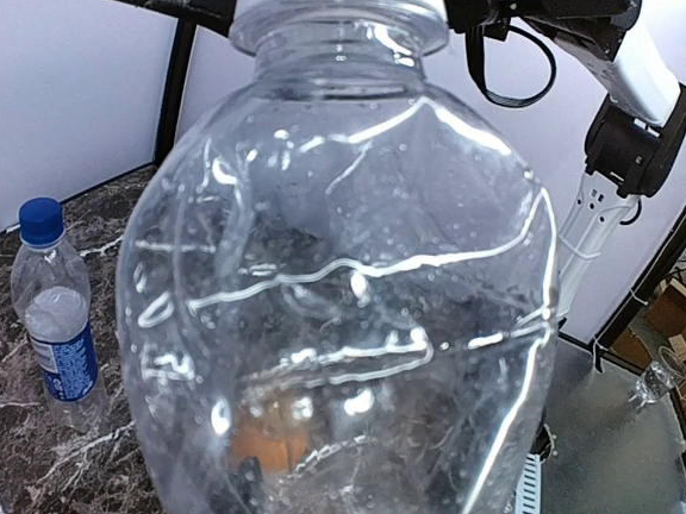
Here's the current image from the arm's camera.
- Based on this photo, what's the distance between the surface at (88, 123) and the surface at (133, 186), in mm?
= 151
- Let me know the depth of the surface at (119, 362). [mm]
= 398
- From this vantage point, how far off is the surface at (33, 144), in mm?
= 498
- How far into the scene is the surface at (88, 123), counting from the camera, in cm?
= 59.7
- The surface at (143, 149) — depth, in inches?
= 30.7
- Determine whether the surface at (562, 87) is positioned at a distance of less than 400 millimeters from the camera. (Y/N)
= N.
